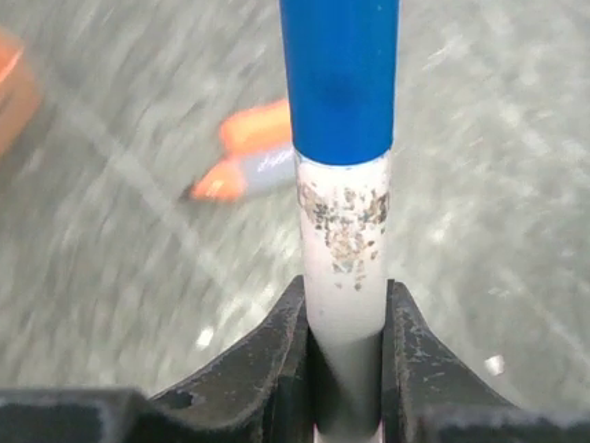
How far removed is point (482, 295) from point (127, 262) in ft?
0.648

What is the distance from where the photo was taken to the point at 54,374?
11.72 inches

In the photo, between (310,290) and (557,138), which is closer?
(310,290)

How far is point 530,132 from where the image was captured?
1.275 feet

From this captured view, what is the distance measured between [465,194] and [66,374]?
9.50 inches

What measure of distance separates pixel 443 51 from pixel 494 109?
0.055 m

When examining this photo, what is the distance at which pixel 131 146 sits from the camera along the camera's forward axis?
34.7 cm

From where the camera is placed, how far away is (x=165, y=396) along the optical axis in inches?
3.21

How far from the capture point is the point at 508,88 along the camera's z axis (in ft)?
1.313

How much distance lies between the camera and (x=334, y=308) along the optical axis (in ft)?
0.335

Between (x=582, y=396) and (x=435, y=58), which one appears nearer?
(x=582, y=396)

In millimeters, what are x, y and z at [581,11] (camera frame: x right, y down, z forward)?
(226, -166, 440)

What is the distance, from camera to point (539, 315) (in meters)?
0.339

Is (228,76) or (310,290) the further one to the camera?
(228,76)

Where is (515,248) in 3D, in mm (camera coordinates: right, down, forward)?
(137, 17, 353)

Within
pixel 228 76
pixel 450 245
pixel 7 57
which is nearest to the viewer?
pixel 7 57

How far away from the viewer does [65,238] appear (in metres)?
0.323

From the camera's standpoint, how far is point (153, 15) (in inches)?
15.03

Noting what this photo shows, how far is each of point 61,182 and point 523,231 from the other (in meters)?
0.268

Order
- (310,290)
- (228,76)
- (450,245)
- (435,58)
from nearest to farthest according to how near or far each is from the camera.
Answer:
(310,290)
(450,245)
(228,76)
(435,58)

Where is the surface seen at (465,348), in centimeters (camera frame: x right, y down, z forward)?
(9.7, 7.2, 32.6)

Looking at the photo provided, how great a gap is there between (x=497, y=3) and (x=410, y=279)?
235 millimetres

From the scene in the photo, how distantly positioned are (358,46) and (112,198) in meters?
0.283
